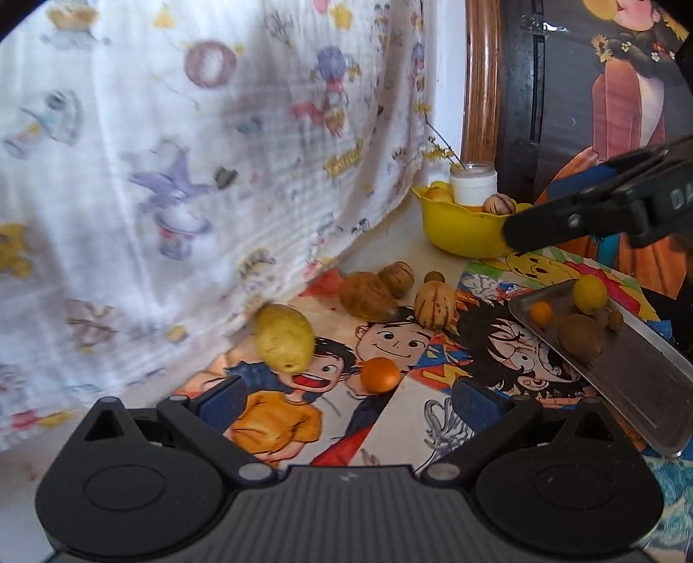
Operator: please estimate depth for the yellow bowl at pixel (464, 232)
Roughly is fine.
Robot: Roughly 48 centimetres
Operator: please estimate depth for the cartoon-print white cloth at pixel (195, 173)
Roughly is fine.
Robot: Roughly 17 centimetres
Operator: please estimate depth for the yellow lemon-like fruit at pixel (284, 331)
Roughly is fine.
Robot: Roughly 26 centimetres
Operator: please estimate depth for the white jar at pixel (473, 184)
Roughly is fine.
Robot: Roughly 46 centimetres
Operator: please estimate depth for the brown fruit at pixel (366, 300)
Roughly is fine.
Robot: Roughly 34 centimetres
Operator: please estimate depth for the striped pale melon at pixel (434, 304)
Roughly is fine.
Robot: Roughly 34 centimetres
